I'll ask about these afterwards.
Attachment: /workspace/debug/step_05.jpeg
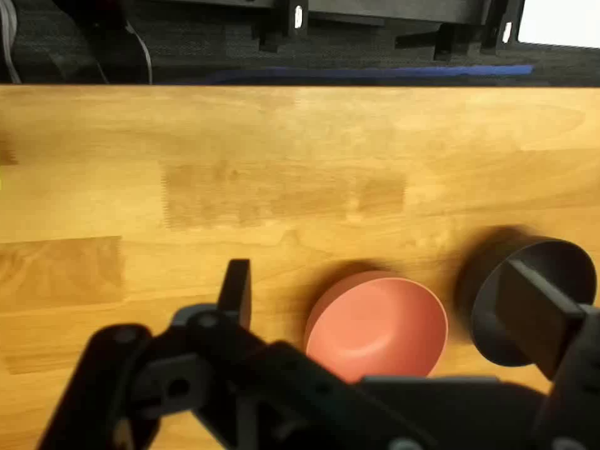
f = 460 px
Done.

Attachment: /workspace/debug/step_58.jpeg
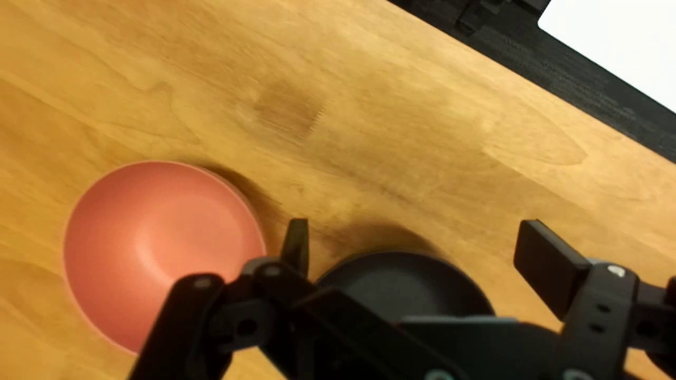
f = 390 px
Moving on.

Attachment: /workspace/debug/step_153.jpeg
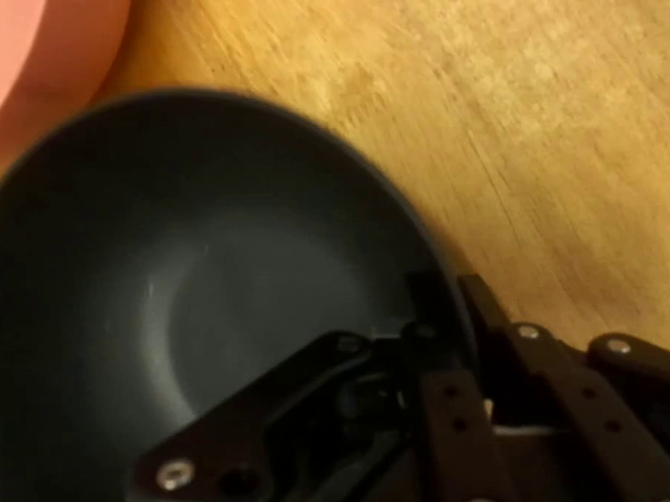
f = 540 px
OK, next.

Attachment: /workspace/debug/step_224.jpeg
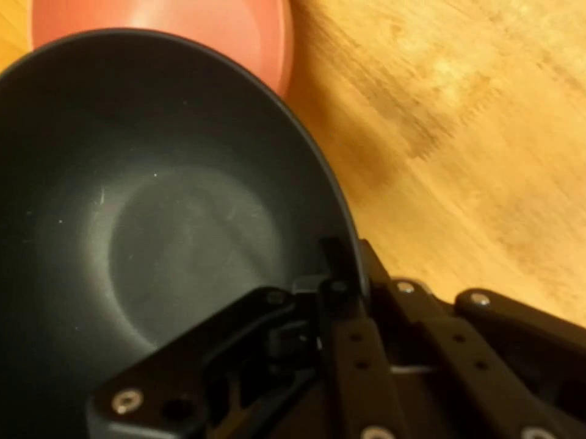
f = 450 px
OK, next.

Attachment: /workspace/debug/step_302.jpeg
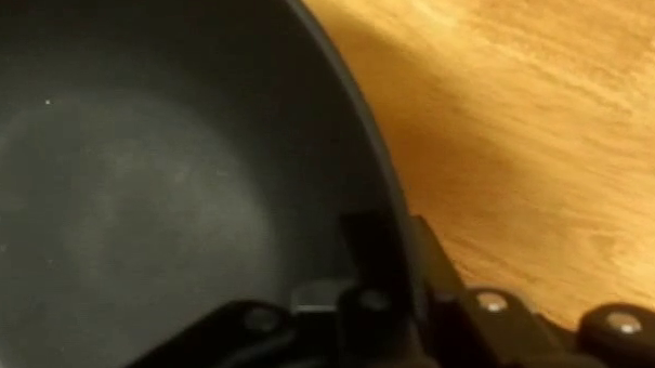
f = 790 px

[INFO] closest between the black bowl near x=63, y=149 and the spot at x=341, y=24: black bowl near x=63, y=149
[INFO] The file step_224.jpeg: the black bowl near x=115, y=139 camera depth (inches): 7.8
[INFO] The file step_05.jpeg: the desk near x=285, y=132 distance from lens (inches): 18.9
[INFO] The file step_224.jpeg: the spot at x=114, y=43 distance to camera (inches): 6.0
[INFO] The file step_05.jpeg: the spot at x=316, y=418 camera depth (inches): 3.0
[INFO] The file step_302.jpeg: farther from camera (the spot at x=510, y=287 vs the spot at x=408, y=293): spot at x=510, y=287
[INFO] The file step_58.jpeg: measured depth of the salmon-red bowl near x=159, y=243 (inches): 14.7
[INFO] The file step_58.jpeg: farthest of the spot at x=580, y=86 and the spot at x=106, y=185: spot at x=580, y=86
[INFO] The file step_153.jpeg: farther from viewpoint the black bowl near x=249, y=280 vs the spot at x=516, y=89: black bowl near x=249, y=280
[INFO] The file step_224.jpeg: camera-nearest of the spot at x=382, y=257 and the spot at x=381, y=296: spot at x=381, y=296
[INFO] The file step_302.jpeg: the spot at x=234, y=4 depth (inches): 6.3
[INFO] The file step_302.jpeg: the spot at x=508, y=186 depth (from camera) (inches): 9.9
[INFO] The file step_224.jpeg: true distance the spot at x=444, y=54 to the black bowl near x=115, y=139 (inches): 7.2
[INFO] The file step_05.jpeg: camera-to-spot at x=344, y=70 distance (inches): 52.8
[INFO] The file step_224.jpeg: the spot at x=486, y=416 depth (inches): 3.0
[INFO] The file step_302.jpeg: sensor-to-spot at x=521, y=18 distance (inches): 9.6
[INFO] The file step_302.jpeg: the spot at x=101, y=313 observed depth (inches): 8.6
